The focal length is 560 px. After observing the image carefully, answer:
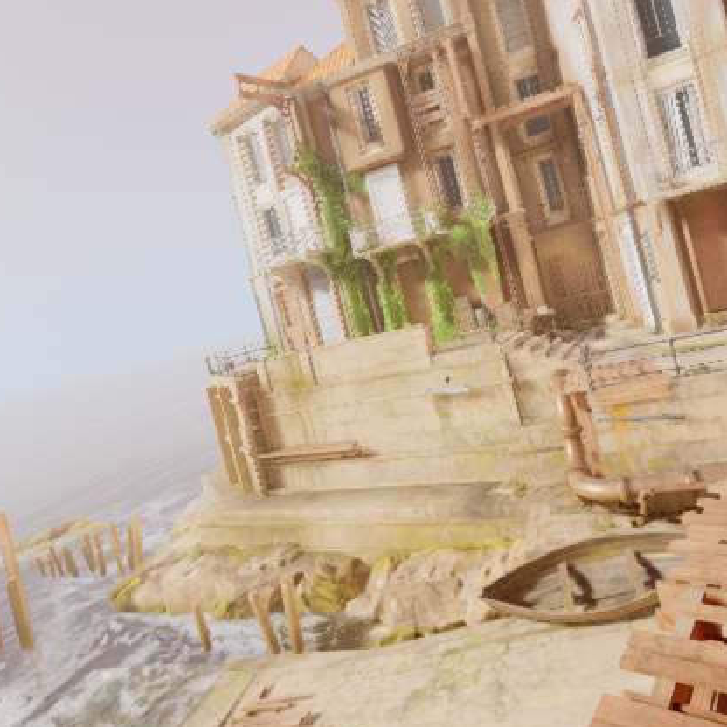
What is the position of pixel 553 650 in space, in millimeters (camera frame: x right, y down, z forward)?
(4060, 6050, 12661)

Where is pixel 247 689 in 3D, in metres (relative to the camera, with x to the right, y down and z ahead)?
(-3.22, 8.92, 16.65)

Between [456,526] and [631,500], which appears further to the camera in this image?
[456,526]

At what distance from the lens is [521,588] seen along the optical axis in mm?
14302

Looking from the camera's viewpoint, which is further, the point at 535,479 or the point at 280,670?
the point at 535,479

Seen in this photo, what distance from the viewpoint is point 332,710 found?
14.2m

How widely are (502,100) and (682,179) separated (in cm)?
958

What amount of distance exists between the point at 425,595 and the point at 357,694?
3787 mm

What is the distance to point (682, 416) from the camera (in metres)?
13.7

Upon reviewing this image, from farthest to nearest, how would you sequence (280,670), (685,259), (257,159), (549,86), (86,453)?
(86,453), (257,159), (549,86), (685,259), (280,670)

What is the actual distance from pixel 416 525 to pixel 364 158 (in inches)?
616

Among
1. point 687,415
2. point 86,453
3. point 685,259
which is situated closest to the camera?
point 687,415

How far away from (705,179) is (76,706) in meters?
25.9

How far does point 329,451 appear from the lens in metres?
22.0

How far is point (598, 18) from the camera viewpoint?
1735 cm

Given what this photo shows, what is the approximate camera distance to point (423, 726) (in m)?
12.3

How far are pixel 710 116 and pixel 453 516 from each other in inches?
595

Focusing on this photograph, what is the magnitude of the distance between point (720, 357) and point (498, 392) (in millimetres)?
6516

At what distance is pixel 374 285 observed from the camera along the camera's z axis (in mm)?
26005

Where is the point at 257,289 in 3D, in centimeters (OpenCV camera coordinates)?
(-568, -413, 2989)

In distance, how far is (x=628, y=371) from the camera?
15.5 metres

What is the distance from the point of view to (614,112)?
17.9 m
